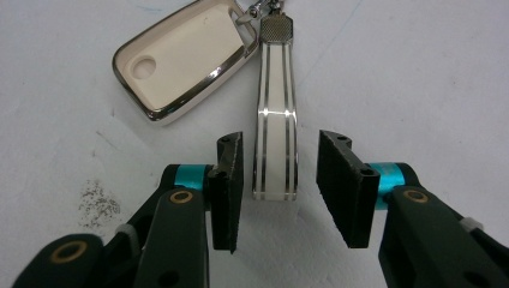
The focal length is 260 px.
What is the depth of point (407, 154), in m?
0.120
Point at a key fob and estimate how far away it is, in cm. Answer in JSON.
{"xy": [183, 59], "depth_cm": 12.2}
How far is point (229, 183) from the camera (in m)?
0.071
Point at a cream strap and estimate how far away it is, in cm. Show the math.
Pixel: (275, 147)
Edges: (258, 100), (294, 100)
Size in pixels = 294 - 258 = 36 px
Real size ≈ 1.5 cm
Distance = focal length · real size / size in pixels = 260 · 1.5 / 36 = 10.8 cm
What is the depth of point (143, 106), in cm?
11.2
